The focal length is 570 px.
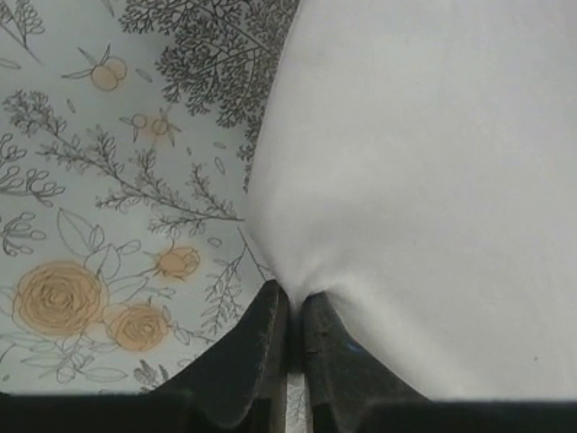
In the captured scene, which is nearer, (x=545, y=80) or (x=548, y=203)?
(x=545, y=80)

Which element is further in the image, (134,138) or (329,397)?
(134,138)

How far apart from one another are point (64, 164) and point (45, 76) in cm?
3.7

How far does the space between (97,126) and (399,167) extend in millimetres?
152

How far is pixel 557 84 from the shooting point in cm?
32.0

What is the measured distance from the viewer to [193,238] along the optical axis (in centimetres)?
27.6

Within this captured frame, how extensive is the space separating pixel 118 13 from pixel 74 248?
0.103 metres

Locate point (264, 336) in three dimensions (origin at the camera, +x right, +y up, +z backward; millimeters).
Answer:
(-4, -22, -103)

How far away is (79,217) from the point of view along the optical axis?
253 mm

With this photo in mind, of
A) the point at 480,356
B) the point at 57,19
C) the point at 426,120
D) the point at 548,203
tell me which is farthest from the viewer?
the point at 480,356

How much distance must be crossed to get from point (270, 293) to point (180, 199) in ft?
0.472

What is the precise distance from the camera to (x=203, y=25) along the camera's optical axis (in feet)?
0.795

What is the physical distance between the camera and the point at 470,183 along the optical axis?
32.3cm

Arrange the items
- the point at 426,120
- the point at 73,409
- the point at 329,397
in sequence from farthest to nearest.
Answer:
the point at 426,120
the point at 329,397
the point at 73,409

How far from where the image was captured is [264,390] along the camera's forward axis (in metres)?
0.080

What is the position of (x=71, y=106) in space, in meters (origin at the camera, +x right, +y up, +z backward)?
(-0.089, 0.045, -0.236)

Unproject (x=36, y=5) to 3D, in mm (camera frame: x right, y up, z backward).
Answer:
(-96, 80, -218)

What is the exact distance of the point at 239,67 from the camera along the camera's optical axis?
25.4cm

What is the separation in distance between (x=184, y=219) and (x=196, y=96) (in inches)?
2.28

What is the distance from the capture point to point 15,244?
24.8 centimetres

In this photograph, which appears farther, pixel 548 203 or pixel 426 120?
pixel 548 203

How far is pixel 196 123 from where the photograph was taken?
25.6 centimetres

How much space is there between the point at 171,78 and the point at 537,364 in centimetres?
32.0
